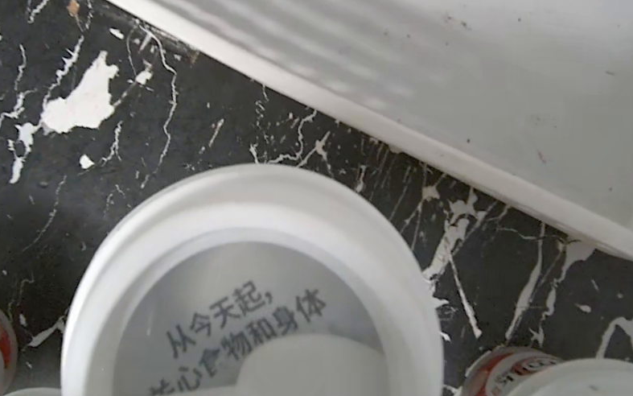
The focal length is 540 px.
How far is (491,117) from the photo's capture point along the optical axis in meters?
0.231

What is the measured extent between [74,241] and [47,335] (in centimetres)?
4.0

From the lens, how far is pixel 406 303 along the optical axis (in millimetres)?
99

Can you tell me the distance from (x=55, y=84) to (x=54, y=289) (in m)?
0.086

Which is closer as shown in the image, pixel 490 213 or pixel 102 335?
pixel 102 335

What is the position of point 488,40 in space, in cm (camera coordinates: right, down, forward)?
(7.0, -6.2, 23.0)

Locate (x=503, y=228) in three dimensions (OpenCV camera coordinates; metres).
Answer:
(0.075, 0.010, 0.236)

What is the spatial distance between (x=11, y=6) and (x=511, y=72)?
8.80 inches

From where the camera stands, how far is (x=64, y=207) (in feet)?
0.762

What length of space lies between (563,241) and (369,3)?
120 millimetres

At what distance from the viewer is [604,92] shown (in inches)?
9.15

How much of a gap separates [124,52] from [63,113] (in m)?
0.038

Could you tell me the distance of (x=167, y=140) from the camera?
0.232m

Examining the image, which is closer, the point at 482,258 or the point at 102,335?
the point at 102,335

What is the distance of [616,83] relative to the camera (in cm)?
23.2

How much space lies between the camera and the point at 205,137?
0.233m

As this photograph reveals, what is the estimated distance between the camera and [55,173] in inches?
9.13

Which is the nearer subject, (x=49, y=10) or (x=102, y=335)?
(x=102, y=335)

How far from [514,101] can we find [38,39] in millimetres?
210

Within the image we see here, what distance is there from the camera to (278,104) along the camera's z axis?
233 millimetres

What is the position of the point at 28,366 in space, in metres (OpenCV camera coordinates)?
(-0.129, 0.069, 0.234)
